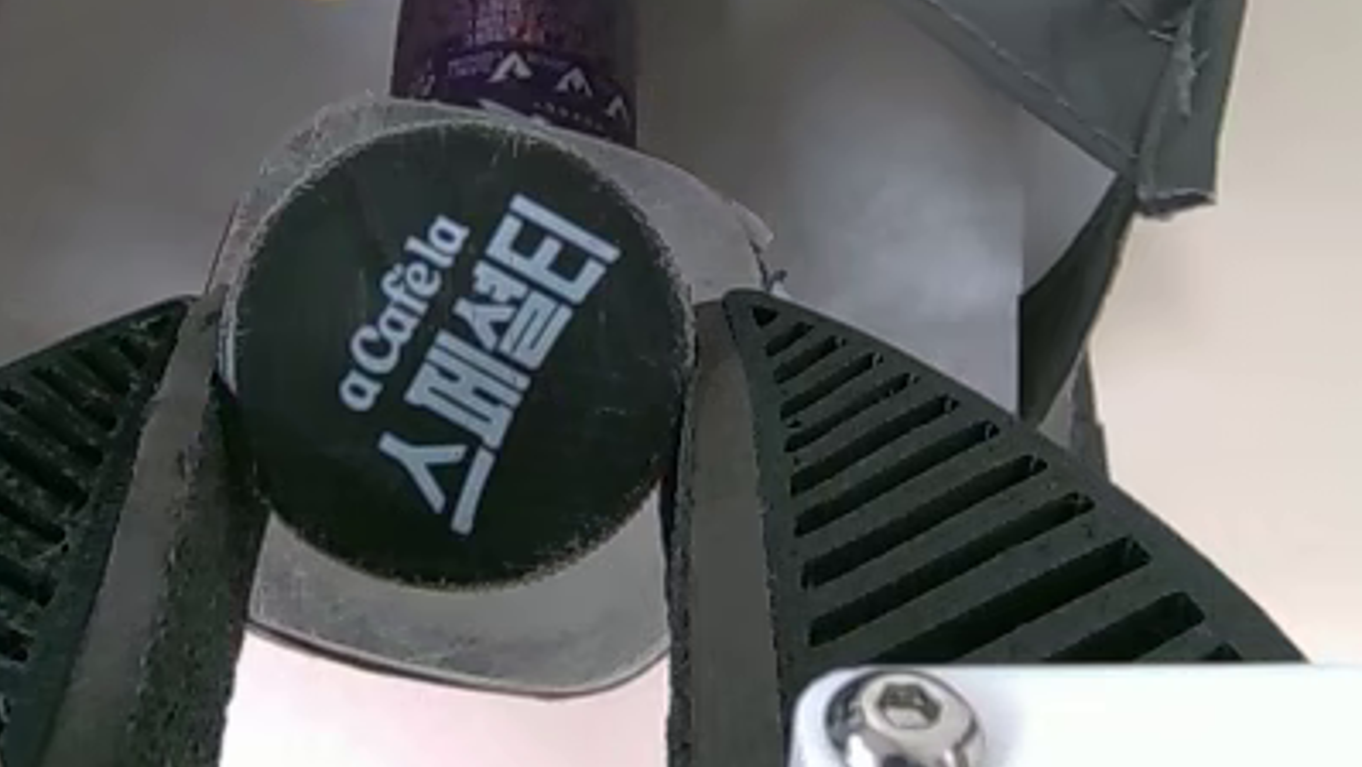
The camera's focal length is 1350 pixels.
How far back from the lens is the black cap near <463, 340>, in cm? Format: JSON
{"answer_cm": 10.6}
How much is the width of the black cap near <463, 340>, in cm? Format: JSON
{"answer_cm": 3.6}
